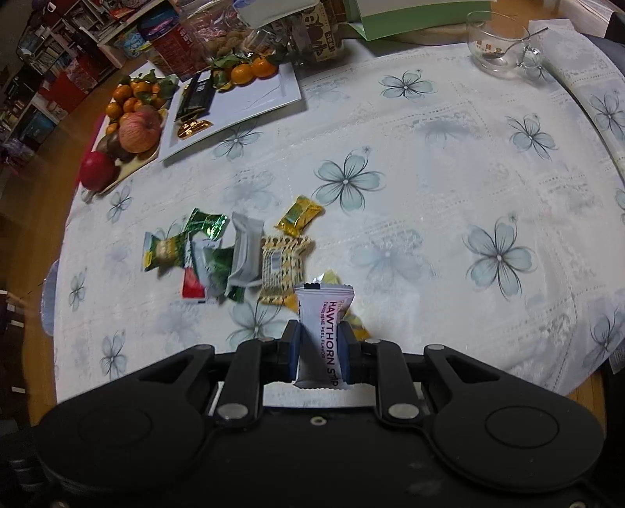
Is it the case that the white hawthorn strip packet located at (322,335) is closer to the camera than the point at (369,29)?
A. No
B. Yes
B

